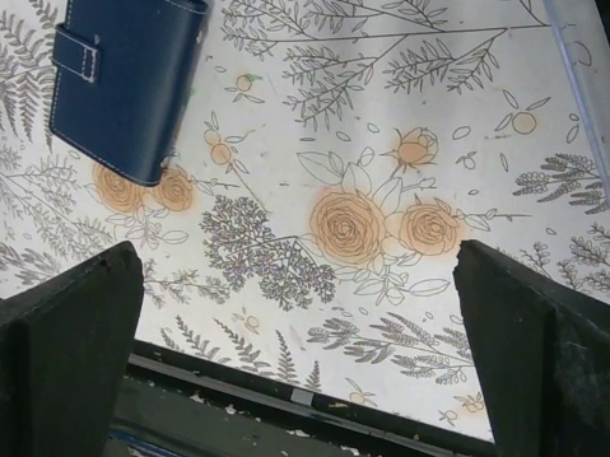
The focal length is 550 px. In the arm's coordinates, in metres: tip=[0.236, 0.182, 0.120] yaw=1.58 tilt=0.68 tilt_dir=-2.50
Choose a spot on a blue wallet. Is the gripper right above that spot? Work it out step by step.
Blue wallet: at (126, 38)
Where the gripper would land: (413, 146)
Error right in the picture ≈ -0.140 m
Error up in the picture ≈ 0.044 m
Picture right, in the arm's axes = (cos(yaw), sin(yaw)) = (cos(1.58), sin(1.58)) = (-0.009, 1.000)
Picture up, in the arm's axes = (-sin(yaw), cos(yaw)) = (-1.000, -0.009)
Move = error right * picture right + error up * picture up = -0.140 * (-0.009, 1.000) + 0.044 * (-1.000, -0.009) = (-0.043, -0.140) m
Goal = tip + move = (0.236, 0.182) + (-0.043, -0.140) = (0.193, 0.042) m
Length of the move = sqrt((-0.043)^2 + (-0.140)^2) = 0.146 m
Lined up (within 0.02 m)? 0.146 >= 0.02, so no
